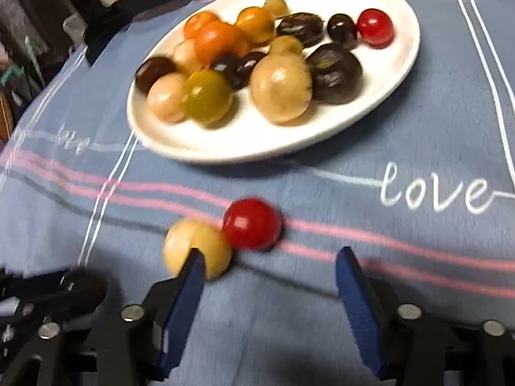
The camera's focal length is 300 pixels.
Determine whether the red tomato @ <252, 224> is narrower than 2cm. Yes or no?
no

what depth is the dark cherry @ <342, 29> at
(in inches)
The camera is 8.5in from the dark cherry @ <342, 29>.

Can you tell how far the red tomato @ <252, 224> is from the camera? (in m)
0.153m.

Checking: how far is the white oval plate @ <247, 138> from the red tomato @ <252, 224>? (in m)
Looks like 0.076m.

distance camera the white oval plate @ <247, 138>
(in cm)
It's 20.8cm away.

